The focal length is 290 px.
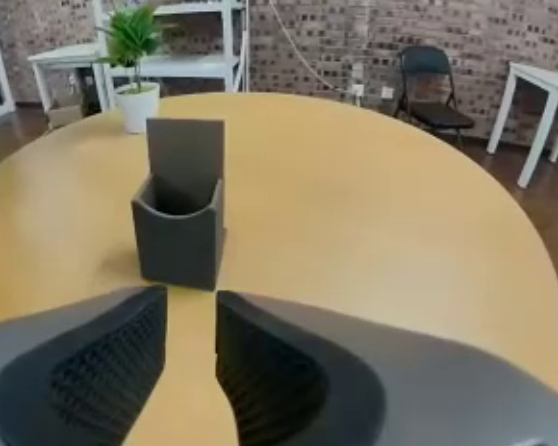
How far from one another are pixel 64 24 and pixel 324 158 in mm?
3034

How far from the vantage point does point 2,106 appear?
2294 mm

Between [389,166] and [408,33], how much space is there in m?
1.970

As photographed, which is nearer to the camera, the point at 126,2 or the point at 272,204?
the point at 272,204

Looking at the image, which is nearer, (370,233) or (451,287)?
(451,287)

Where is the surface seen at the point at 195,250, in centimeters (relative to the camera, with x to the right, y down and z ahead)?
(-7.8, 2.9, 27.4)

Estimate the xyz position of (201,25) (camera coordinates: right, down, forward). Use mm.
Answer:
(-552, -1541, 1877)

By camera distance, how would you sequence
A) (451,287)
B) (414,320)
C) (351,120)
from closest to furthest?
1. (414,320)
2. (451,287)
3. (351,120)

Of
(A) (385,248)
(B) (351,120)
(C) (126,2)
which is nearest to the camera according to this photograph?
(A) (385,248)

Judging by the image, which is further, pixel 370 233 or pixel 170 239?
pixel 370 233

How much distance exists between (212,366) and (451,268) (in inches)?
11.41

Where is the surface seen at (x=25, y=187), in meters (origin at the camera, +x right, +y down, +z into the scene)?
(-0.433, -0.041, 0.382)

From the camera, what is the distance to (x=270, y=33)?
1.910 meters

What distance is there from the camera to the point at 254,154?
1.750 ft

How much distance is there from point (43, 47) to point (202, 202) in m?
3.369

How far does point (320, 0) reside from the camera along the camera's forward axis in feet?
5.708

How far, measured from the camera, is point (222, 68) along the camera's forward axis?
1656mm

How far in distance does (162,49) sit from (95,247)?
235.0 cm

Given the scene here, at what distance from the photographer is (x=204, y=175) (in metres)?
0.284

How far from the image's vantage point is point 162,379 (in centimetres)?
22.8

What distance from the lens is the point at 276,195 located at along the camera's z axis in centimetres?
44.1

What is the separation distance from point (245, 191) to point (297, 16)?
78.84 inches

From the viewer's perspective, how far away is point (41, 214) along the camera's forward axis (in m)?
0.344
